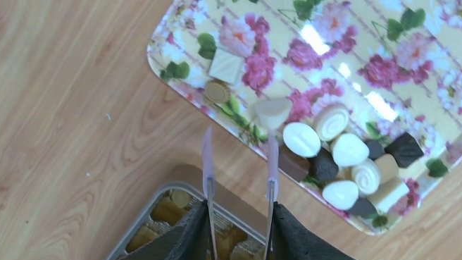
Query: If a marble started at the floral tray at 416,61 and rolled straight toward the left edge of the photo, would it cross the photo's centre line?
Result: yes
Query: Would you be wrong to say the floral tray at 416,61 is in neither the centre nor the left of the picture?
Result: no
